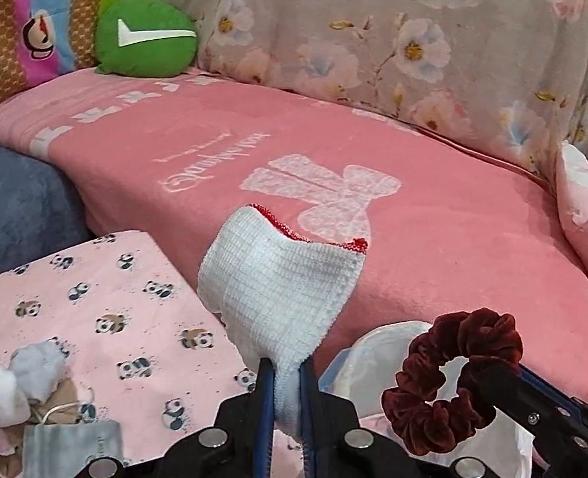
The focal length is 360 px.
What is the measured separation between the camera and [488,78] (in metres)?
0.772

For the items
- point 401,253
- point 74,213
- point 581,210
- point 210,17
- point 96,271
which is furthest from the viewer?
point 210,17

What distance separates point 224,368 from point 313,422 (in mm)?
283

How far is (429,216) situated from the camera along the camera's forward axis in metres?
0.582

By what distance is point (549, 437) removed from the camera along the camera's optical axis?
9.1cm

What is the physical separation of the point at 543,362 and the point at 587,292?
0.950ft

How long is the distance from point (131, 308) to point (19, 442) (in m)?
0.201

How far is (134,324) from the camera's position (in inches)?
14.22

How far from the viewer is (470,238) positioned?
556mm

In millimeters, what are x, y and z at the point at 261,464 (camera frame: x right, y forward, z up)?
(-7, 69, -50)

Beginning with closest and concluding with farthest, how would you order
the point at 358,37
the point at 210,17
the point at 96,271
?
the point at 96,271
the point at 358,37
the point at 210,17

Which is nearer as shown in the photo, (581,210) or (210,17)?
(581,210)

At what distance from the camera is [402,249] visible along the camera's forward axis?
49.4cm

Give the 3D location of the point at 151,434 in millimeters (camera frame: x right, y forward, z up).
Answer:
(-128, 268, -171)

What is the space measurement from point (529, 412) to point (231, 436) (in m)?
0.123

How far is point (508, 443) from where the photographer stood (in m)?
0.316

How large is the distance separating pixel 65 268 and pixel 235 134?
42.8 centimetres

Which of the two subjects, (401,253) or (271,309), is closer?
(271,309)

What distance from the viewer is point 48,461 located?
8.19 inches

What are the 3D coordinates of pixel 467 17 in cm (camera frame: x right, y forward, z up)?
(43.1, 70.7, 57.2)

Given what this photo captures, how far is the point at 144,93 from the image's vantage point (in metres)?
0.837

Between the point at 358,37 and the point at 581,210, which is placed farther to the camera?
the point at 358,37

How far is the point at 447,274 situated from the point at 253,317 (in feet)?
1.349
